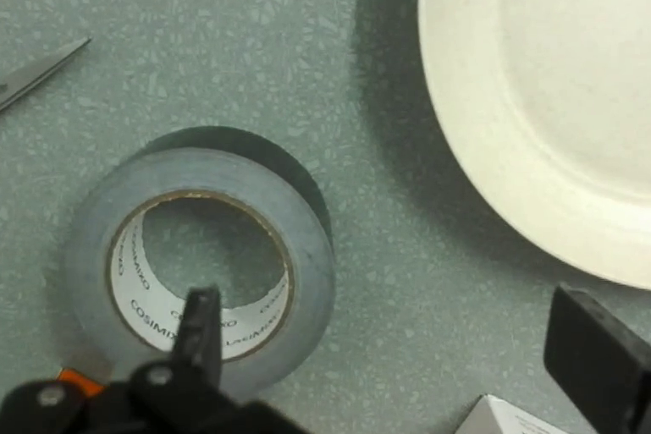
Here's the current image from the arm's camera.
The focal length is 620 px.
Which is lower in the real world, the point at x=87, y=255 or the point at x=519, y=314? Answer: It's the point at x=519, y=314.
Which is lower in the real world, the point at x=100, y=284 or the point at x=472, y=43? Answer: It's the point at x=472, y=43.
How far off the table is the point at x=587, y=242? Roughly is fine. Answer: Its height is 1 in.
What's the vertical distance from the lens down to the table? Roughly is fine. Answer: It's 11 in up.
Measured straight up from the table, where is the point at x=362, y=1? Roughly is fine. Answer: Its height is 0 in.
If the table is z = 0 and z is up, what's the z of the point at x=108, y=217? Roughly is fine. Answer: Its height is 2 in.
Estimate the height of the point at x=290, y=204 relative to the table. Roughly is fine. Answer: It's 2 in up.
